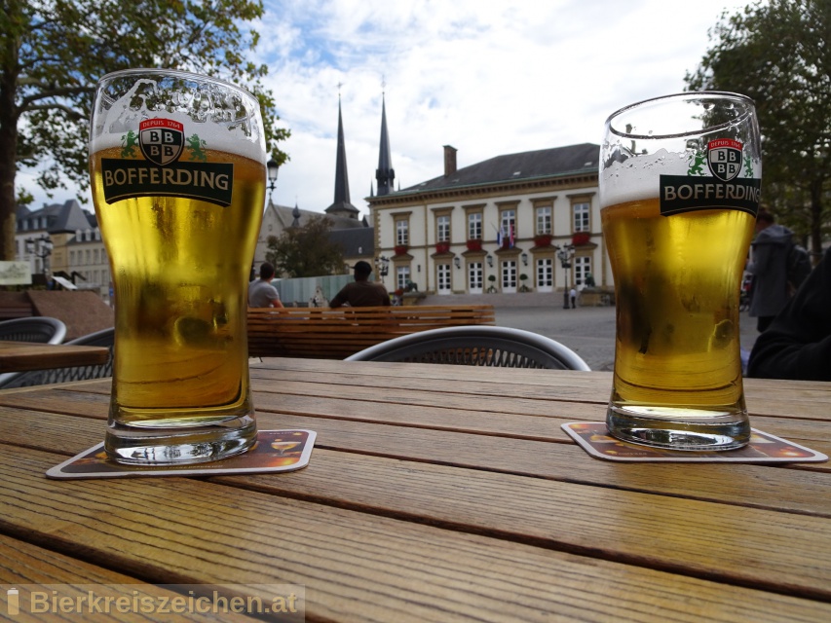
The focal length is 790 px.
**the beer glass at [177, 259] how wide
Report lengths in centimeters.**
5.7cm.

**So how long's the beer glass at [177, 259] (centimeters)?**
15.9cm.

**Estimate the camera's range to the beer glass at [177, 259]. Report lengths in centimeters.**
32.2cm.

